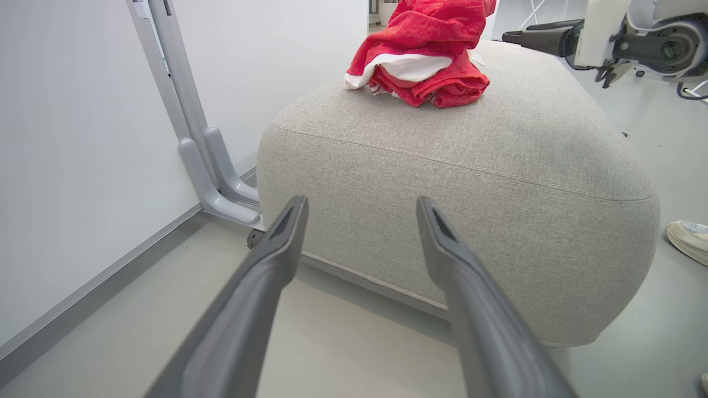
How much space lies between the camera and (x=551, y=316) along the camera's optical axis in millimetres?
304

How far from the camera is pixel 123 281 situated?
0.516 meters

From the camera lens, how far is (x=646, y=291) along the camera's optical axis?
1.636 ft

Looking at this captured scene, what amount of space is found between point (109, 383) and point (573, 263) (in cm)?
62.6

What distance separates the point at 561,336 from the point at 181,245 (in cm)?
69.5

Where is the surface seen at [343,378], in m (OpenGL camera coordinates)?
(-0.016, -0.274, -0.394)

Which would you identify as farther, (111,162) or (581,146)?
(111,162)

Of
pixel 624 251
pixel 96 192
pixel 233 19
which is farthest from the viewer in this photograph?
pixel 233 19

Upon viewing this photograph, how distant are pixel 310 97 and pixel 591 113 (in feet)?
1.315

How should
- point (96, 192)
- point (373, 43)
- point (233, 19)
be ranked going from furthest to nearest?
point (233, 19), point (96, 192), point (373, 43)

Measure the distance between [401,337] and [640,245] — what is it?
33.4 cm

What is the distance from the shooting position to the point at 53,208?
0.375 metres

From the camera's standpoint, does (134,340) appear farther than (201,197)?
No

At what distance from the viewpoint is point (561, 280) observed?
280 mm

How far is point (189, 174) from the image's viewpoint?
0.574 m

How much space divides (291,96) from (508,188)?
0.696 m

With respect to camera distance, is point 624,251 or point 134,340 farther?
point 134,340

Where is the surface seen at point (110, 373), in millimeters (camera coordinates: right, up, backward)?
(-367, -274, -386)

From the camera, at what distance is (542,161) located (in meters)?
0.285

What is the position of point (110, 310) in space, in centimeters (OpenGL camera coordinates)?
(-43.6, -21.4, -46.8)

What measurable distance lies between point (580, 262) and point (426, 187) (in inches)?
6.68

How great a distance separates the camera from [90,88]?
1.263ft

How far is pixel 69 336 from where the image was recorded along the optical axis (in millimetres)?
425
